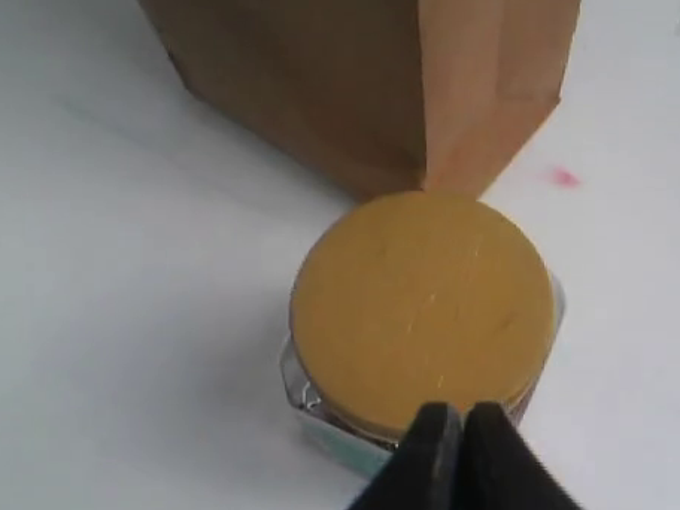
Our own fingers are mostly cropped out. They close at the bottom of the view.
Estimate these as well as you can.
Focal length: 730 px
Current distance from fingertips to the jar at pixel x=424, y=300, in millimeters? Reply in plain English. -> Straight-line range from the fingertips to the jar at pixel x=424, y=300: 140 millimeters.
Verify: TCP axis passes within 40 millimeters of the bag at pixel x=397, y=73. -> No
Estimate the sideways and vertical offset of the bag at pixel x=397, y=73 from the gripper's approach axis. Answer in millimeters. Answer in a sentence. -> To line the gripper up with the bag at pixel x=397, y=73 in its own frame, it should move 21 millimeters left and 50 millimeters up.
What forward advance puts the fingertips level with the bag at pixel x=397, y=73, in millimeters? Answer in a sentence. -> The bag at pixel x=397, y=73 lies ahead of the gripper tips, along the gripper axis, by 218 millimeters.
